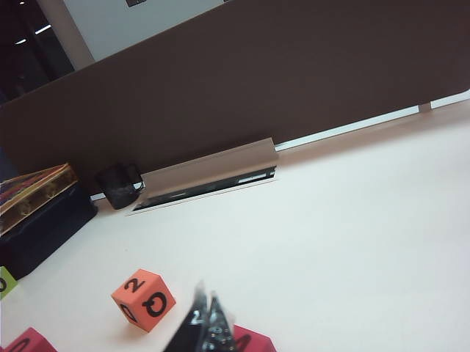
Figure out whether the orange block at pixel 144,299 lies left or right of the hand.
left
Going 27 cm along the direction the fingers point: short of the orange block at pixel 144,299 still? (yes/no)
No
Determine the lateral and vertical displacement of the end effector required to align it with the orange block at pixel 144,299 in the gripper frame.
Left: 11.7 cm, then down: 27.7 cm
